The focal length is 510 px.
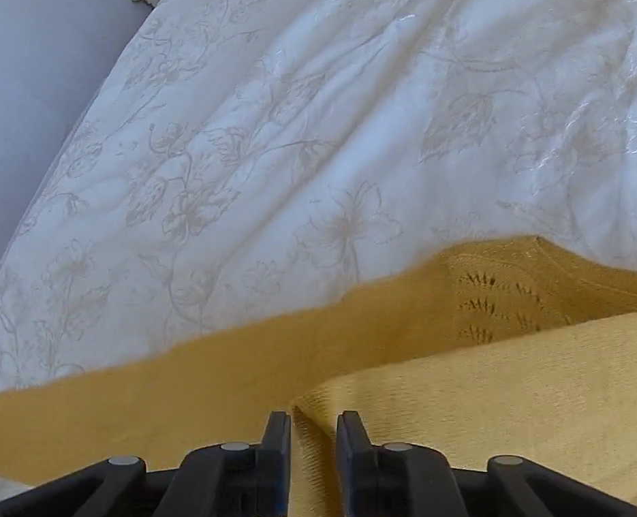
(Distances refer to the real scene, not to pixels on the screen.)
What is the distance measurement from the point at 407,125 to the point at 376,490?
0.944ft

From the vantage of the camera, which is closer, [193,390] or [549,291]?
[549,291]

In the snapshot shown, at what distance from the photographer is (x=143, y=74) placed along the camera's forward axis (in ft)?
2.059

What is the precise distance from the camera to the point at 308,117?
40.5cm

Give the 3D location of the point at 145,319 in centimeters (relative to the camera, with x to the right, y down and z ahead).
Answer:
(-13.9, 4.8, 38.9)

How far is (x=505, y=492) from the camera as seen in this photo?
0.252ft

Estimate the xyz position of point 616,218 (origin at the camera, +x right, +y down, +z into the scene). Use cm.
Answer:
(15.6, -2.4, 23.3)

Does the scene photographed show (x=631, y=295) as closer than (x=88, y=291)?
Yes

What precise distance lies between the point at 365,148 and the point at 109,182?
32.0 centimetres

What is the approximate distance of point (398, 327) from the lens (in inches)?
10.62

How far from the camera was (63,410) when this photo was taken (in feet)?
1.268

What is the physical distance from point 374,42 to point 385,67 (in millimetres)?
43

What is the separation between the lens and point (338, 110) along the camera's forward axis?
39.0 centimetres

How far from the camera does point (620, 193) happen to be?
0.778 ft

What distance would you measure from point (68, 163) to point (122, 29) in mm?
1088

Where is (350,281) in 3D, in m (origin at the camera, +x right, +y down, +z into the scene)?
(0.019, 0.014, 0.305)

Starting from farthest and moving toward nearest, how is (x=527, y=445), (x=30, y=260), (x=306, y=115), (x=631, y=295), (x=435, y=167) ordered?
(x=30, y=260) → (x=306, y=115) → (x=435, y=167) → (x=631, y=295) → (x=527, y=445)

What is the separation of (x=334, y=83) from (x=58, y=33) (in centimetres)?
126.9

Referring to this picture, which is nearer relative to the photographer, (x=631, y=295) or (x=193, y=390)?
(x=631, y=295)

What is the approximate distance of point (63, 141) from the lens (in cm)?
128.8

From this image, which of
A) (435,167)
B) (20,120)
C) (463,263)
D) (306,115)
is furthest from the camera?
(20,120)

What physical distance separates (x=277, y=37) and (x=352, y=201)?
0.263m

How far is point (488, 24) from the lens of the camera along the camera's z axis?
0.353 metres
